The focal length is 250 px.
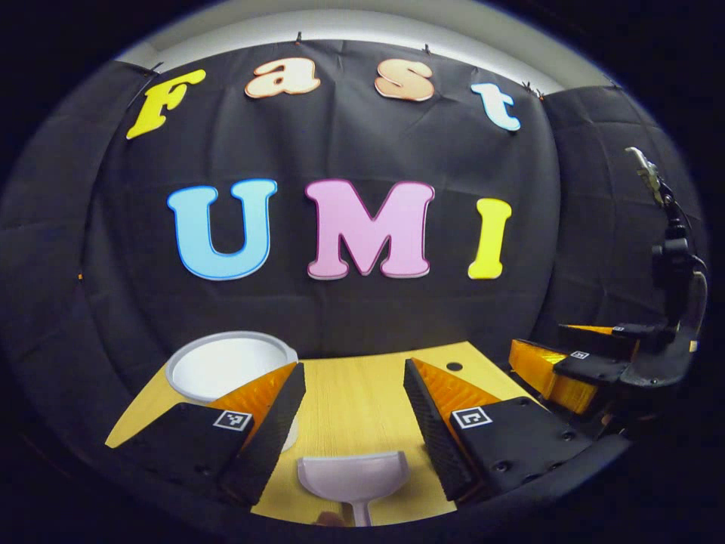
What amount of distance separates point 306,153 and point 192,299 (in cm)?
42.0

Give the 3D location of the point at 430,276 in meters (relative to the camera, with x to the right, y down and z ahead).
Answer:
(0.149, 0.012, 0.516)

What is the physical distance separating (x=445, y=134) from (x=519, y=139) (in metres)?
0.225

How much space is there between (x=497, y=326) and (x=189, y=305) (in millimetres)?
795

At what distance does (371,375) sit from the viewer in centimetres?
43.6

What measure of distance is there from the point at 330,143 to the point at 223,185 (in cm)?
22.9

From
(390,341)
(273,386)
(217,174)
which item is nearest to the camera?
(273,386)

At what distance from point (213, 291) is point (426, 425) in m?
0.491

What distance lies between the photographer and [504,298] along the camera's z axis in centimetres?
58.0

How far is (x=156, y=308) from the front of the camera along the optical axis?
1.336ft

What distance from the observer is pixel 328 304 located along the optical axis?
48.3 cm

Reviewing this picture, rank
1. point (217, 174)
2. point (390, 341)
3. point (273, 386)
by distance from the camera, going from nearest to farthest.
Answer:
point (273, 386), point (217, 174), point (390, 341)

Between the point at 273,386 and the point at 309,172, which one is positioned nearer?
the point at 273,386

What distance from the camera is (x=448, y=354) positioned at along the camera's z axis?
0.506m

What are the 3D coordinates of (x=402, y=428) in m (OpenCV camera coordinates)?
(0.064, 0.265, 0.289)

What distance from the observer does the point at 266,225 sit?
1.414 ft

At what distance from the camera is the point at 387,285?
500mm

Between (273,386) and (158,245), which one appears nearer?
(273,386)

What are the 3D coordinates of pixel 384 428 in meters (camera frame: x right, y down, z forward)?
(0.036, 0.265, 0.289)

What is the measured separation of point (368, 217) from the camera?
455 millimetres

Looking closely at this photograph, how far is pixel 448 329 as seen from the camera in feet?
1.822

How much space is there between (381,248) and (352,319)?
0.177 meters

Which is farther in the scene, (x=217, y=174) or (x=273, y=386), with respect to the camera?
(x=217, y=174)
